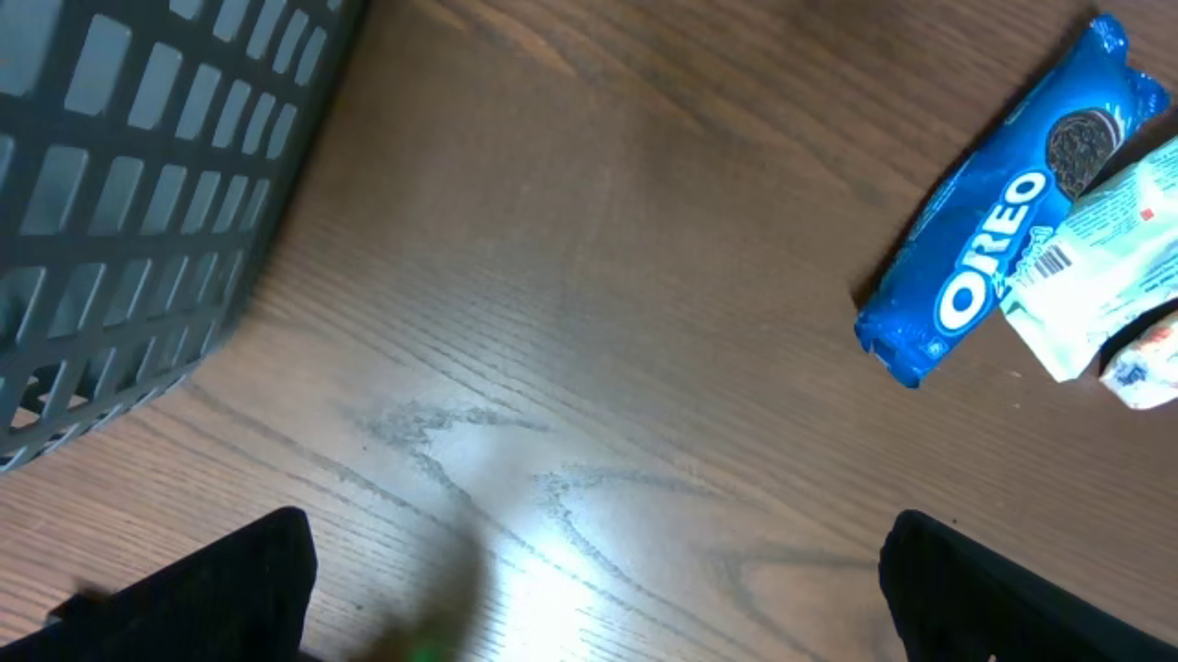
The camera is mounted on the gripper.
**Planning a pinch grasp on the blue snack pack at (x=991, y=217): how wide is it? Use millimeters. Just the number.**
54

